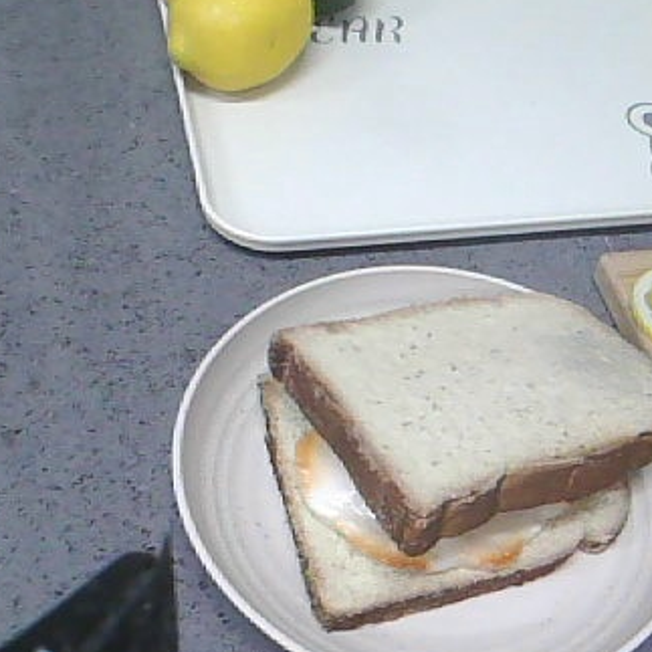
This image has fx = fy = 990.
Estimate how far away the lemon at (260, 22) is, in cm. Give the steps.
Real size ≈ 7.4 cm
Edge pixels: (168, 22), (311, 22)
Apparent size = 311 − 168 = 143 px
Distance from the camera = focal length × real size ÷ apparent size = 990 × 7.4 ÷ 143 = 51.2 cm
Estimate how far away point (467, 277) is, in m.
0.434
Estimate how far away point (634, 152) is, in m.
0.572
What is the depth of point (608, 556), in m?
0.380
